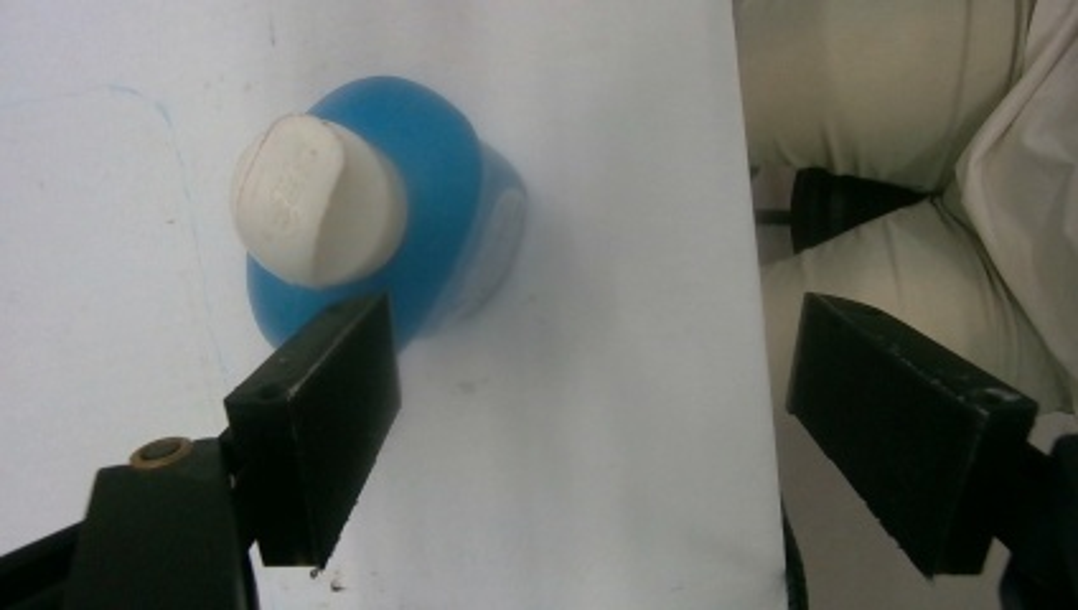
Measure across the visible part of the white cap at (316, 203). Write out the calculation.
Actual size ≈ 3.0 cm
Opposite edges: (259, 261), (372, 148)
Size in the image = sqrt((372 - 259)^2 + (261 - 148)^2) = 160 px
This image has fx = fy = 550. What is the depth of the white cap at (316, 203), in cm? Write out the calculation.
Distance from the camera = focal length * actual size / size in the image = 550 * 3.0 / 160 = 10.3 cm
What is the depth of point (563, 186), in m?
0.289
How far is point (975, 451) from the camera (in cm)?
6.6
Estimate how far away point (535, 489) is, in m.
0.308
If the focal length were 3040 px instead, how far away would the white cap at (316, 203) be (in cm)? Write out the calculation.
Distance from the camera = focal length * actual size / size in the image = 3040 * 3.0 / 160 = 57.0 cm
